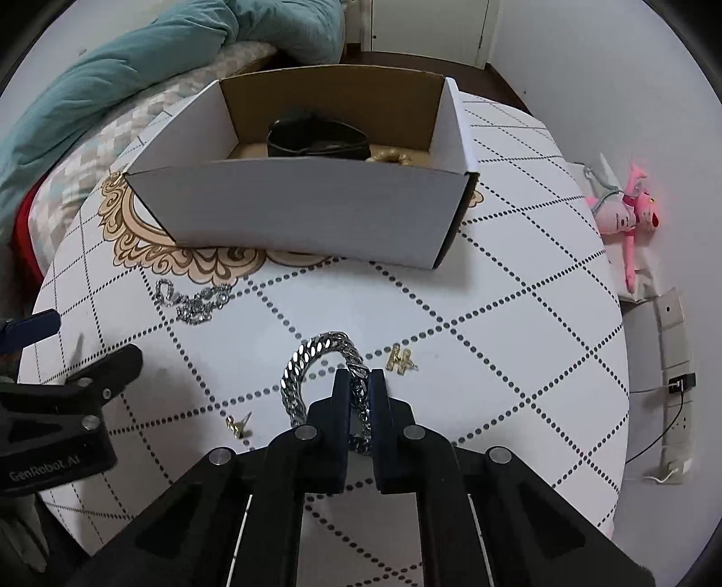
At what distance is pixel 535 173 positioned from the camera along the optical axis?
0.644 ft

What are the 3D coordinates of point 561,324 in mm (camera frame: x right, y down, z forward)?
(126, 11, 140)

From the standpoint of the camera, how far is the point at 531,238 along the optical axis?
16.5 cm

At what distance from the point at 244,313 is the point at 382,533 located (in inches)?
5.33

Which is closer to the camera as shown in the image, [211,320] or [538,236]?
[211,320]

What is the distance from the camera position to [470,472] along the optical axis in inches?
2.55

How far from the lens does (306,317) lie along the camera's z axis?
143mm

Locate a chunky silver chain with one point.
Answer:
[316, 361]

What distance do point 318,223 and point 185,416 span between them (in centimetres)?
12.5

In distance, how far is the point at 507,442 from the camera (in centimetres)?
11.6

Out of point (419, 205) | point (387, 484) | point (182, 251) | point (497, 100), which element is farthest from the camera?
point (497, 100)

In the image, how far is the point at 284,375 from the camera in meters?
0.131

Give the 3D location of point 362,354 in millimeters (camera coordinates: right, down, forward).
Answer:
(2, 23, 136)

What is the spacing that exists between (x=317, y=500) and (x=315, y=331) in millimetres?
86

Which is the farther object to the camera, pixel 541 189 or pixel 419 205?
pixel 541 189

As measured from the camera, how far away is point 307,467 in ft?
0.223

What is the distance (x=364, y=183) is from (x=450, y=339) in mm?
88

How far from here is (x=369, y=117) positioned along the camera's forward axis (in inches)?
6.91

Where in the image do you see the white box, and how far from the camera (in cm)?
(307,212), 12.4 cm
